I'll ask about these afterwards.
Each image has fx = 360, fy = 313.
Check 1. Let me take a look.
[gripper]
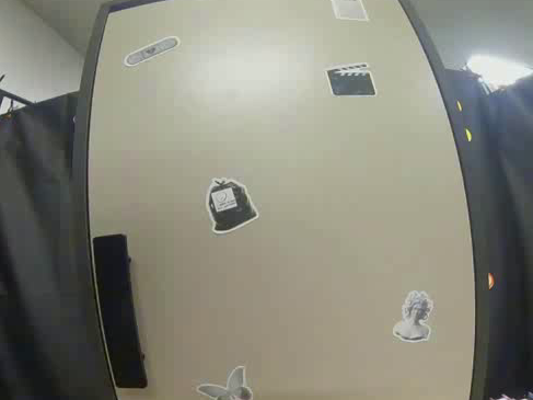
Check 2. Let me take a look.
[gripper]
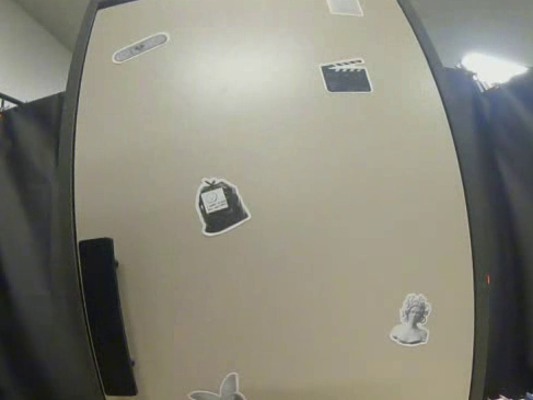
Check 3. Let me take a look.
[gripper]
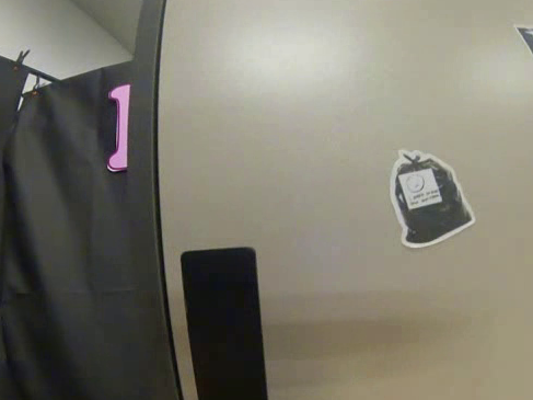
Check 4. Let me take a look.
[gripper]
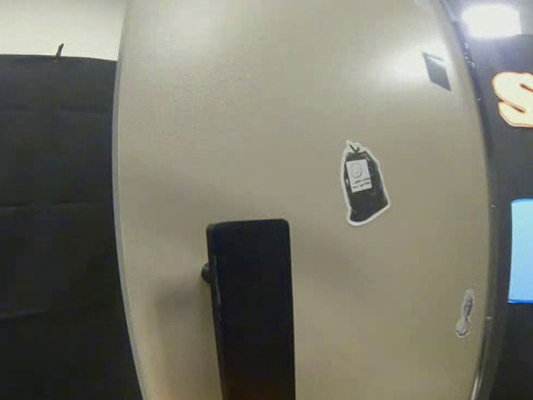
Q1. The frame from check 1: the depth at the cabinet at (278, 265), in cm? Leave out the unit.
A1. 28.8

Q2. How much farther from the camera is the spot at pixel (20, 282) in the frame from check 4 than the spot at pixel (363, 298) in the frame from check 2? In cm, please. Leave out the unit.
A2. 60.9

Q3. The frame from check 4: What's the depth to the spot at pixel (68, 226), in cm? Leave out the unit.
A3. 102.2

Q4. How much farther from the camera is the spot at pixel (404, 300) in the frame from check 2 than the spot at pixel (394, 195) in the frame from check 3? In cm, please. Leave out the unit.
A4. 10.6

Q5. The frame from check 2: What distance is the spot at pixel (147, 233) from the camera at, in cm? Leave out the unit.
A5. 28.2

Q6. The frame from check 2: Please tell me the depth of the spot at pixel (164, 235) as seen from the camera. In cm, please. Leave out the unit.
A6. 28.1

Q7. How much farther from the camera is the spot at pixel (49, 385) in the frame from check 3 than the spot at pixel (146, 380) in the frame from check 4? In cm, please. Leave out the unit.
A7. 66.4

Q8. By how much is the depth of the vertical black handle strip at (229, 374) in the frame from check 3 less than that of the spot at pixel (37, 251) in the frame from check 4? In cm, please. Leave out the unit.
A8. 79.1

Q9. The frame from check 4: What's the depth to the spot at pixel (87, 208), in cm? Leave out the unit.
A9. 107.8

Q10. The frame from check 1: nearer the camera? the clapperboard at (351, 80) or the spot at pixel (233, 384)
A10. spot at pixel (233, 384)

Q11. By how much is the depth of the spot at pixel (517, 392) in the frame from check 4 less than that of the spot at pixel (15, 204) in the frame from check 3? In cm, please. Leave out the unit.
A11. 30.5

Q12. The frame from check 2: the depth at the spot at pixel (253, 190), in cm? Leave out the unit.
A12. 28.9

